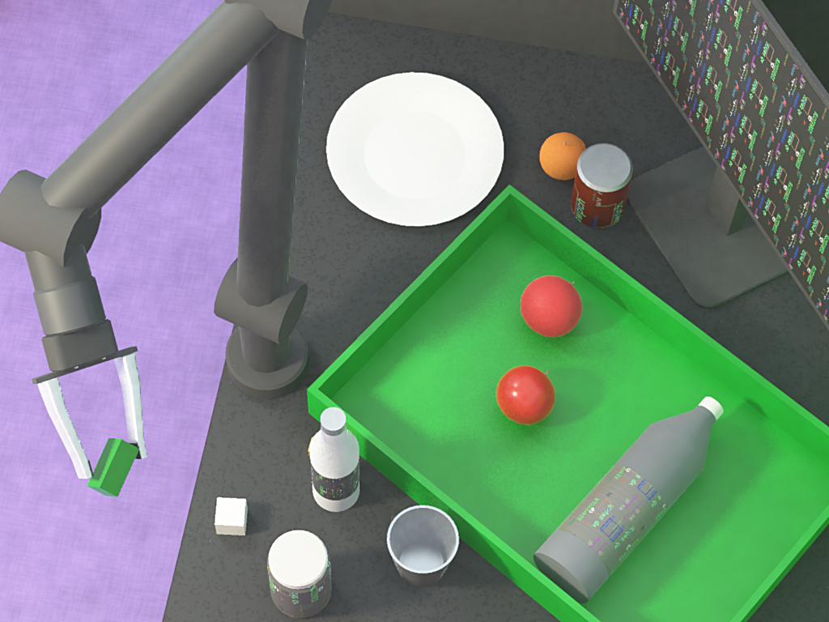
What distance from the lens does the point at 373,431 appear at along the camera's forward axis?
2.737 m

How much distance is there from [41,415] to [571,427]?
3.617ft

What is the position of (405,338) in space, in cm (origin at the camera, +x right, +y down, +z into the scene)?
(-1.1, 3.6, 279.6)

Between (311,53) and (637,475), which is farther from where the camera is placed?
(311,53)

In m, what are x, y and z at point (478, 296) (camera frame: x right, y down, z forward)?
(0.085, -0.019, 2.825)

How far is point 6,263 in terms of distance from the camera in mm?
3603

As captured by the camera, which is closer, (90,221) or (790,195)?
(90,221)

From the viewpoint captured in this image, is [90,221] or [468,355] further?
[468,355]

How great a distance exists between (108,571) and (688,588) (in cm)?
109.9

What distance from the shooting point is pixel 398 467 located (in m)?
2.647

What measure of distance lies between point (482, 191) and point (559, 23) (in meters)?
0.271

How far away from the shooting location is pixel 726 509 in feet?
8.852

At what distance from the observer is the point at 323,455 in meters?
2.552

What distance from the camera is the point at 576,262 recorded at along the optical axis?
2.820 m

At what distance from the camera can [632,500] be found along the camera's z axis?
2608 mm

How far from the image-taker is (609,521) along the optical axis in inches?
102.16

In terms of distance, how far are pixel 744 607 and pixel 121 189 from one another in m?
1.541

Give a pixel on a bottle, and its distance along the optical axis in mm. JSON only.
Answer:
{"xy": [627, 502], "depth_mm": 2606}
